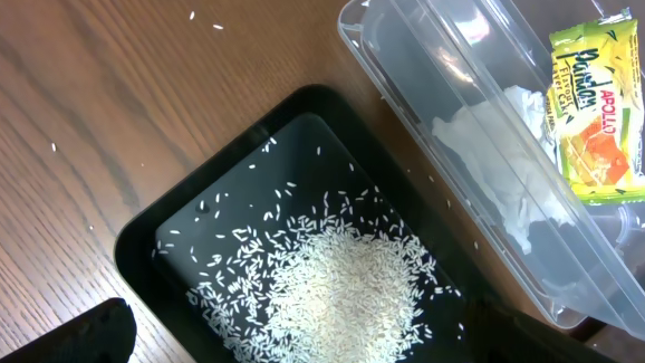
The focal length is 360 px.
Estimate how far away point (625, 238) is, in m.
0.317
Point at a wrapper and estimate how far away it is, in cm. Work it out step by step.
Location: (600, 111)
Opposite edges: (588, 22), (603, 203)
Size in the image = sqrt((603 - 588)^2 + (203 - 22)^2) = 182 px
True size: about 13.2 cm
Depth = focal length * true size / size in the image = 360 * 13.2 / 182 = 26.1 cm
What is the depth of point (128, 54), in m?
0.272
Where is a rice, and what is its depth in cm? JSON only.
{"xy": [344, 294], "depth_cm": 27.8}
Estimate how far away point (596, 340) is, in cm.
31.2
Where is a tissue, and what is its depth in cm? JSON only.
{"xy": [506, 177], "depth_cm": 24.3}
